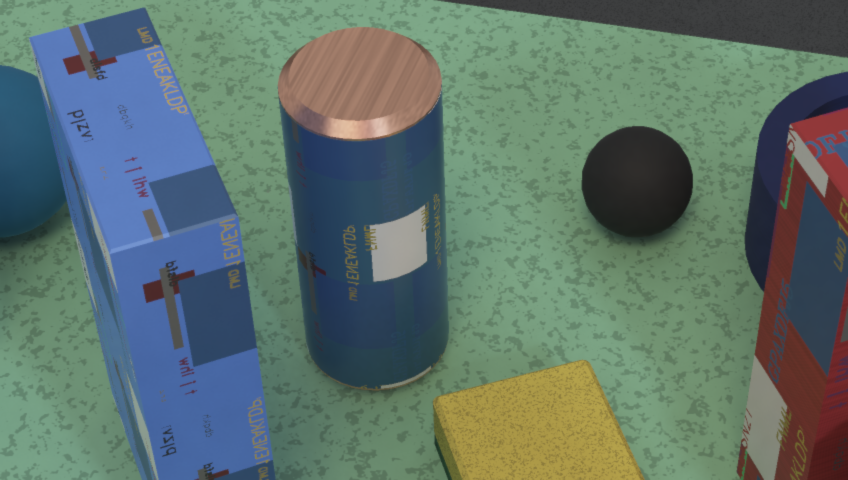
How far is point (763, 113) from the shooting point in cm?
79.1

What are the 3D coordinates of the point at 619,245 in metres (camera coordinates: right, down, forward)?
(0.076, 0.002, 0.743)

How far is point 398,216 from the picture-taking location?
62.9 cm

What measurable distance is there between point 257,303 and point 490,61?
16.3 cm

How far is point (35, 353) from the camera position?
0.714 meters

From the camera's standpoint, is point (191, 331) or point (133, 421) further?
point (133, 421)

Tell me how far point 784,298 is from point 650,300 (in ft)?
0.464

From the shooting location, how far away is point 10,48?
0.833 m

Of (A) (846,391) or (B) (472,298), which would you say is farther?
(B) (472,298)

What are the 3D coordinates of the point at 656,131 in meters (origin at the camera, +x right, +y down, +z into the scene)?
(0.088, -0.041, 0.729)

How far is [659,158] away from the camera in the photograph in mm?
717

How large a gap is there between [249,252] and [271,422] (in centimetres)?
8.5

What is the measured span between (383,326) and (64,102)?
162 mm

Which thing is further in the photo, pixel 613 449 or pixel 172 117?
pixel 613 449

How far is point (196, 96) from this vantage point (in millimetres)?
808

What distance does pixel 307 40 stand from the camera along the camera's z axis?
0.831 metres

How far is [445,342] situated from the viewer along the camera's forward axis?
0.701 m

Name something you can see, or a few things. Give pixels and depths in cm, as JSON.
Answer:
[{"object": "box", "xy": [156, 252], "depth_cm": 51.6}, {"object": "ball", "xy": [637, 181], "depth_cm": 71.5}]
